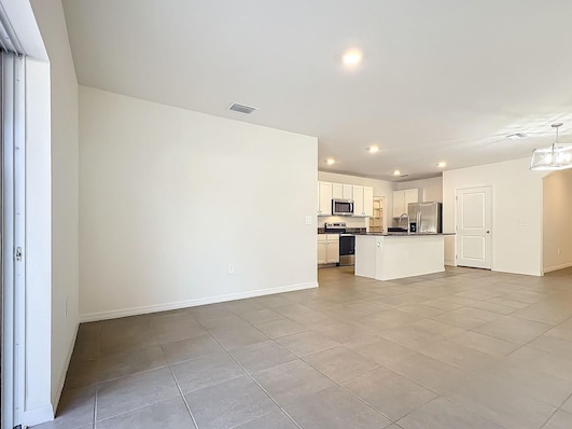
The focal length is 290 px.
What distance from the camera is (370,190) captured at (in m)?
8.68

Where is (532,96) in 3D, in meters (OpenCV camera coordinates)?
(2.83, -1.34, 3.33)

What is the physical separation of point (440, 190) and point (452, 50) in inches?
278

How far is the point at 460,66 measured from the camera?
9.07 ft

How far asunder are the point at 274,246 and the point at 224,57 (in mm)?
2643

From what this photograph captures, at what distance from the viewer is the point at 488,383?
1868 mm

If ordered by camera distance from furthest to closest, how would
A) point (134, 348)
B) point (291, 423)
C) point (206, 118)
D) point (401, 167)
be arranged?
point (401, 167) > point (206, 118) > point (134, 348) > point (291, 423)

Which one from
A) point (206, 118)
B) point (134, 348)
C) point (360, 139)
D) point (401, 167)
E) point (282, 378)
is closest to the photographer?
point (282, 378)

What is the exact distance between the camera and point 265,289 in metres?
4.42

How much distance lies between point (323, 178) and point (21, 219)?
22.8ft

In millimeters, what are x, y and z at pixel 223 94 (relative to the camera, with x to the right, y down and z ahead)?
(-702, -1349, 3435)

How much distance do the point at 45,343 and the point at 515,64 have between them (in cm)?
415

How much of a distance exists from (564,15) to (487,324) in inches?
108

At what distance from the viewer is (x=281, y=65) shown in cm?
282

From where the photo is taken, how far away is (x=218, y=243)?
403 cm

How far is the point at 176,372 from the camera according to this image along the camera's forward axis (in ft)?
6.93

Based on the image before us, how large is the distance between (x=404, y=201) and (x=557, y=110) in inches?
228

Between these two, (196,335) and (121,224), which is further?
(121,224)

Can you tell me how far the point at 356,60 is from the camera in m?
2.72

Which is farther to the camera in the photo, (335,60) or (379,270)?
(379,270)

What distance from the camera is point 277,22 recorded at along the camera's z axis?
2.24 meters

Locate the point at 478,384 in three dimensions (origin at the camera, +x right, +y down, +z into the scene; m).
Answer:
(1.30, 1.15, 1.86)

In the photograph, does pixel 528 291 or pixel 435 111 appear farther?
pixel 528 291
